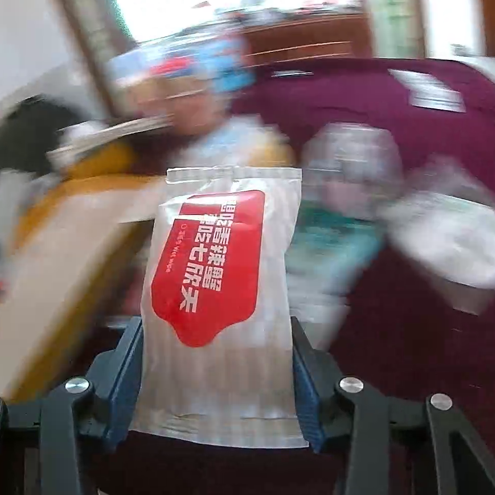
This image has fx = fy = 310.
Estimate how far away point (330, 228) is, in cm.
24.8
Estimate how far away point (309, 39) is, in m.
1.057
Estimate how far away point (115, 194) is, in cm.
39.5
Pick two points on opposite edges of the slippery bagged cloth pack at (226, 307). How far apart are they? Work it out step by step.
True size ≈ 5.5 cm
Opposite edges: (141, 307), (288, 307)
Apparent size = 288 - 141 = 147 px
